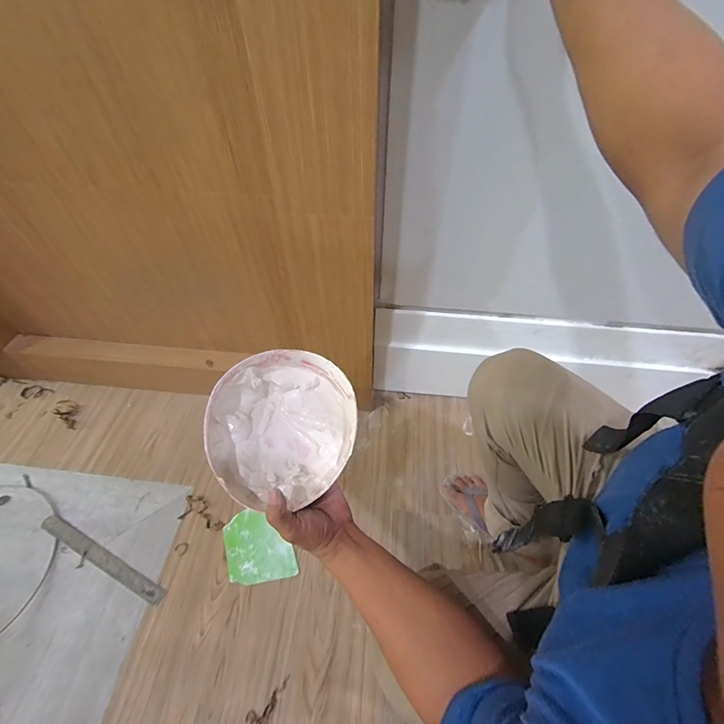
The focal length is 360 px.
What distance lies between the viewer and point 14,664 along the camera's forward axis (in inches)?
25.11

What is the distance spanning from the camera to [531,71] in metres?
0.444

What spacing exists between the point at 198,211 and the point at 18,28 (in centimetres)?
26.9

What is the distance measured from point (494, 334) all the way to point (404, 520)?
0.444 metres

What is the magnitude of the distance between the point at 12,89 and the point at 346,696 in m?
1.044

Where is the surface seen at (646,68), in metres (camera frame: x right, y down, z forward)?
(0.224, -0.230, 0.287)

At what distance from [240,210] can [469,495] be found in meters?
0.709

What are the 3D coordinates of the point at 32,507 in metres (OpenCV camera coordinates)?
(-0.717, 0.316, 0.793)

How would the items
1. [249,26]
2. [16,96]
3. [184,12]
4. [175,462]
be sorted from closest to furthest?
[249,26]
[184,12]
[16,96]
[175,462]

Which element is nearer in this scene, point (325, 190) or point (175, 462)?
point (325, 190)

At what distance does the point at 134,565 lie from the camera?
733 mm

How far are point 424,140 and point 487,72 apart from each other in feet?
0.345

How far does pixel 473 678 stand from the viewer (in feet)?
1.133

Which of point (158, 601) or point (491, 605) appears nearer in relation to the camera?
point (491, 605)

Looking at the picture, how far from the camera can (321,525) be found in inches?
17.45

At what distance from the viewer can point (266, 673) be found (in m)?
0.633

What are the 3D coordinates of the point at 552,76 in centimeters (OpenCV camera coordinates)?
(23.0, -34.5, 44.1)

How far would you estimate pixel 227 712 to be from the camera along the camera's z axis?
1.990ft

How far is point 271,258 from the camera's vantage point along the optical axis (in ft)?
2.216

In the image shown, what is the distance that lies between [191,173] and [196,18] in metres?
0.193

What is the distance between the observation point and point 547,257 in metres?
0.653

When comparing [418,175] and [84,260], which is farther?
[84,260]

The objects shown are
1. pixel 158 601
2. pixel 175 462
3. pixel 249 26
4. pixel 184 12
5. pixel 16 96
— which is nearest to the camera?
pixel 249 26
